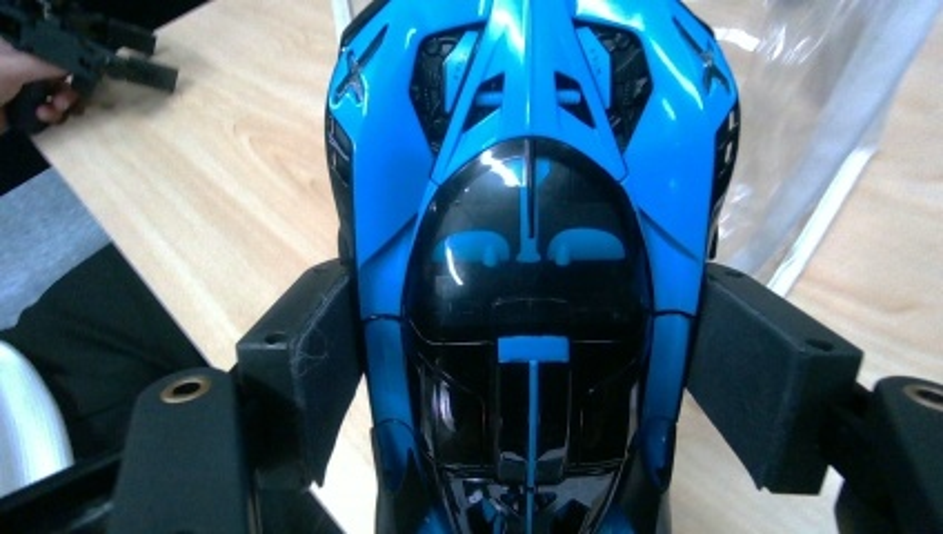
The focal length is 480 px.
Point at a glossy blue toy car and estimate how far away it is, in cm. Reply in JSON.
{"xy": [532, 123], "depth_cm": 7.6}
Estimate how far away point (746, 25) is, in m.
0.39
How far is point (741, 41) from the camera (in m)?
0.38
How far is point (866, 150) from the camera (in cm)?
29.4
